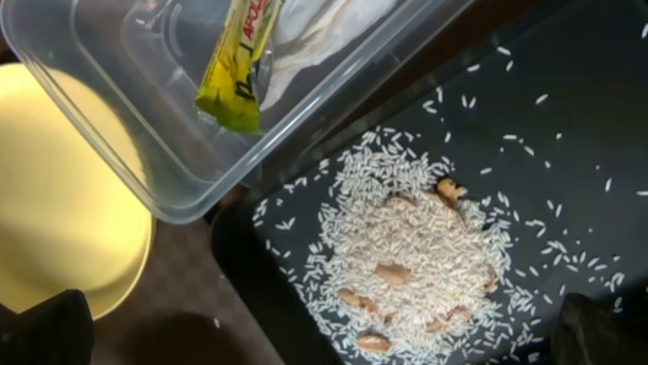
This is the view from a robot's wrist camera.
Query: Find the depth of the spot at (590,73). Report lengths in millimetres.
Result: approx. 237 millimeters
Query: How far away does the spot at (259,102) sit from the point where this was shot? Report lengths in millimetres.
Result: approx. 240 millimeters
Query: Please report the distance between the lens and the spot at (340,228). Report lengths in millimetres.
Result: approx. 289 millimeters
Query: Camera distance of the spot at (412,190)? Report lengths in millimetres.
Result: approx. 272 millimeters
